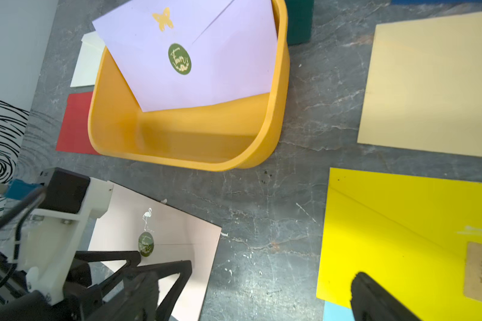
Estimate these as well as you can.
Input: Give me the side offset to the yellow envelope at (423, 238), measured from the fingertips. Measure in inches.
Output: 5.2 inches right
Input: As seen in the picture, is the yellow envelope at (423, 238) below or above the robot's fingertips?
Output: Above
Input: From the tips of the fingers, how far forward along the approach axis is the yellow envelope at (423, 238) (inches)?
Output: Roughly 2.3 inches
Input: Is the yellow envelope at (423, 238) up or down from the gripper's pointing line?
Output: Down
